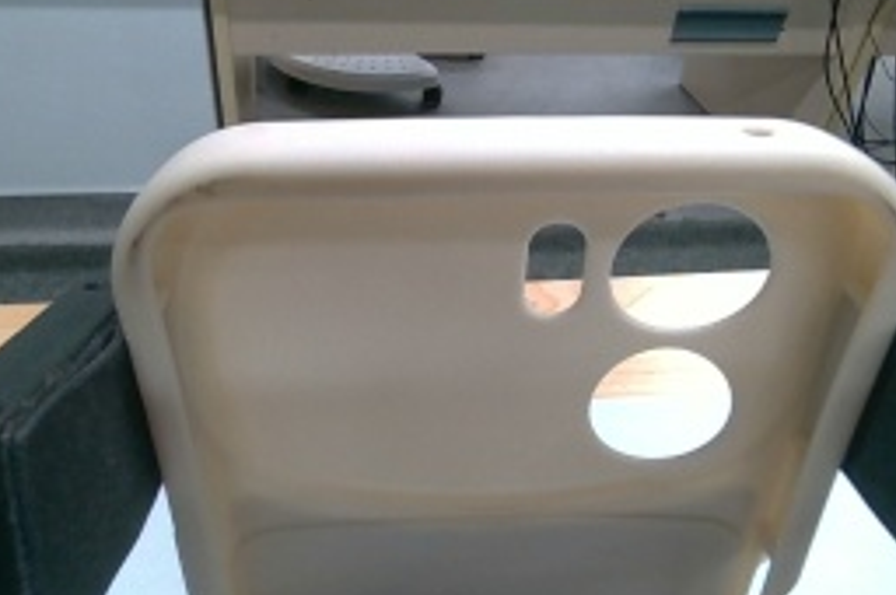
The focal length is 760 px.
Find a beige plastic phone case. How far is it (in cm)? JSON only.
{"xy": [425, 530], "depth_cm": 9.0}
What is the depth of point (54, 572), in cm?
6.7
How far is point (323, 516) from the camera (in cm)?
8.7
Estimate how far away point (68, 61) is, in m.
1.219
